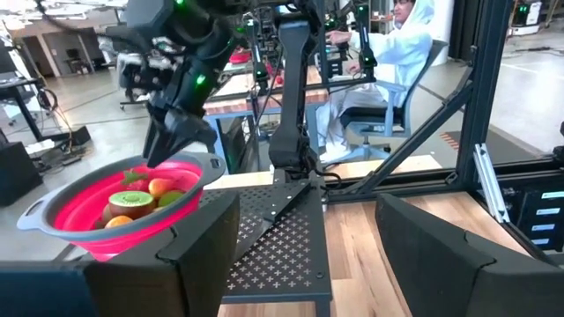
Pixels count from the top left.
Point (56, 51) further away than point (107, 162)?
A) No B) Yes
B)
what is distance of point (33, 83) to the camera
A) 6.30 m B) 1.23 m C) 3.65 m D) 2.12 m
C)
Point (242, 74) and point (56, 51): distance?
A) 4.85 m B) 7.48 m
A)
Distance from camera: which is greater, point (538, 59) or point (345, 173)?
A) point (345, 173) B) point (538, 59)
B)
